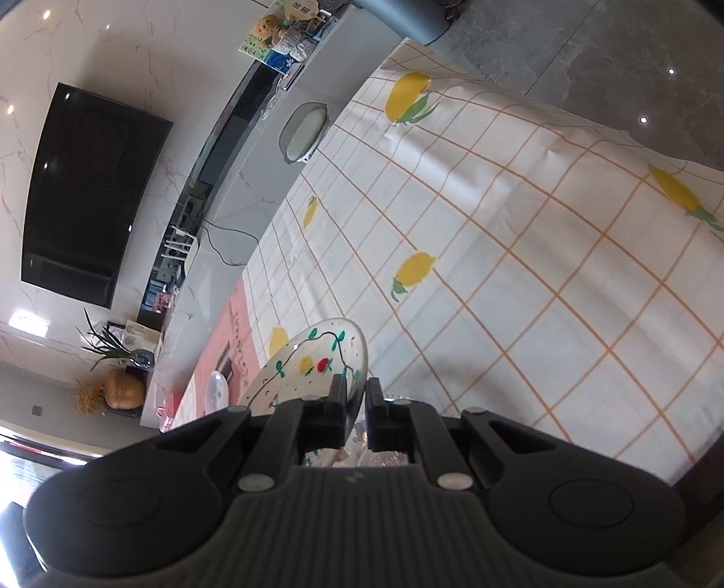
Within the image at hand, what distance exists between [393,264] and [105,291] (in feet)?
6.503

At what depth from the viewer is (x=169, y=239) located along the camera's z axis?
1632 millimetres

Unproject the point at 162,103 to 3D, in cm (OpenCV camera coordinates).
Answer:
(-90.3, -94.0, 118.4)

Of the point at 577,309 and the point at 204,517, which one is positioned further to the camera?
the point at 577,309

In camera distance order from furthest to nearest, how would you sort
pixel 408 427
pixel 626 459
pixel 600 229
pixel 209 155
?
pixel 209 155 > pixel 600 229 > pixel 626 459 > pixel 408 427

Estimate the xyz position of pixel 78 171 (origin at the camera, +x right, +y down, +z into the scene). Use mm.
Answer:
(-1330, -641, 1118)

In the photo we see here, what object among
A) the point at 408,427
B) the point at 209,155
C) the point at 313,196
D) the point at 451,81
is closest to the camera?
the point at 408,427

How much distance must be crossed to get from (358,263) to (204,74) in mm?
1494

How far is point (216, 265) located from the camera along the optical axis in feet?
5.304

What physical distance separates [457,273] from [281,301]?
0.265 meters

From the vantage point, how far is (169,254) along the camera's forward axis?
1.683 metres

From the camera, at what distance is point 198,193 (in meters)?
1.584

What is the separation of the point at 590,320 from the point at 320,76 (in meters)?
1.426

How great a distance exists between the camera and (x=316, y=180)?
18.15 inches

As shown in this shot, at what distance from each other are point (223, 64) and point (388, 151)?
4.625 ft

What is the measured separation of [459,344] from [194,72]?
164.5 centimetres

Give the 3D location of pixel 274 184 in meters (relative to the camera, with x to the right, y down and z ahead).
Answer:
(-0.368, -0.548, 1.445)

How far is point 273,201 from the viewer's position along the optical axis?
1.502 metres

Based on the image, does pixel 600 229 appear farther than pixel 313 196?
No

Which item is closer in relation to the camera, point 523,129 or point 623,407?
point 623,407

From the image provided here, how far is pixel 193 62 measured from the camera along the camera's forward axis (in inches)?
43.98

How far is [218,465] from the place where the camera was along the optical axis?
0.063 m

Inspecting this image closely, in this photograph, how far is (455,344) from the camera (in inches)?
8.78
